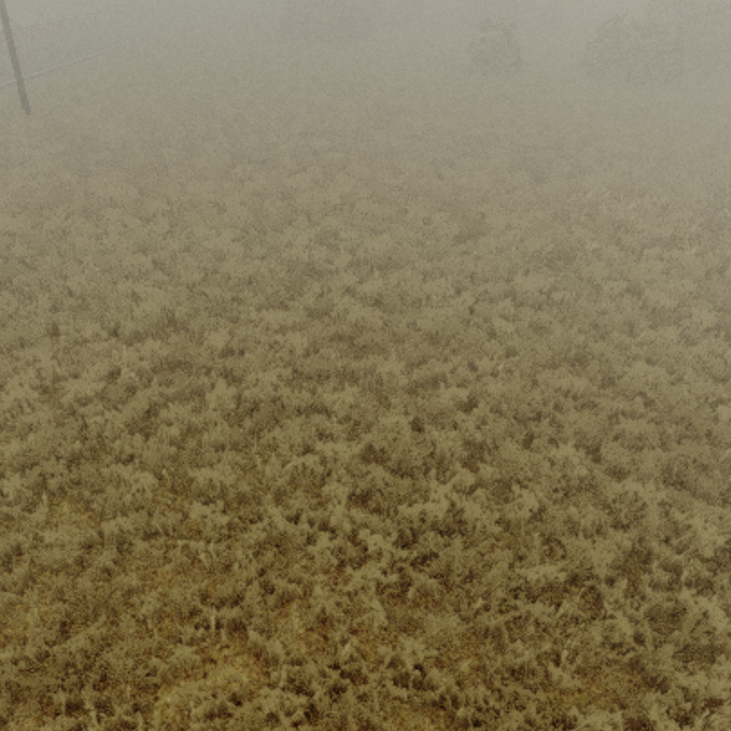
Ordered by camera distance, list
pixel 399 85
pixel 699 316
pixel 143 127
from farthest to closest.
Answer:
pixel 399 85 → pixel 143 127 → pixel 699 316

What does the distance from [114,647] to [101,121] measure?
23.9m

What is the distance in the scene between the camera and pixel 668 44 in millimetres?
34796

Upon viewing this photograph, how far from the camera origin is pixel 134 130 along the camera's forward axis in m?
22.9

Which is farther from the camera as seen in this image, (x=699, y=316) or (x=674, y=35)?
(x=674, y=35)

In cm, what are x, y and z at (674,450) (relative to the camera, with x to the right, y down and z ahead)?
(461, 137, 938)

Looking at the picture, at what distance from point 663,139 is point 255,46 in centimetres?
2813

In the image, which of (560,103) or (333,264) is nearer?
(333,264)

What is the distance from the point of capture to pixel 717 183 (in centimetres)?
2005

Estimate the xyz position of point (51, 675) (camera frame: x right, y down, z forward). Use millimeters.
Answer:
(-3150, 3113, 5083)

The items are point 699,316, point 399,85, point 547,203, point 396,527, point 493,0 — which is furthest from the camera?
point 493,0

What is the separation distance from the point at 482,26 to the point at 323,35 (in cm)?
1687

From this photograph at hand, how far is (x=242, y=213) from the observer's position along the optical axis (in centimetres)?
1607

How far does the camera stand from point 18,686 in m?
5.33

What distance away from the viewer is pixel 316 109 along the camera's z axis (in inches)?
1085

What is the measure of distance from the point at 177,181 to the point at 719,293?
48.7 ft

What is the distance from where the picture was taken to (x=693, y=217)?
17.5 meters

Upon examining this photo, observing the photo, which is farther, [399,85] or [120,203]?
[399,85]

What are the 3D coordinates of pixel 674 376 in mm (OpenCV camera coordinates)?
(5468, 308, 11325)

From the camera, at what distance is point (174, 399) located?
963cm

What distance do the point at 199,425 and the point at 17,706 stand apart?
182 inches

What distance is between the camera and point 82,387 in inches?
357
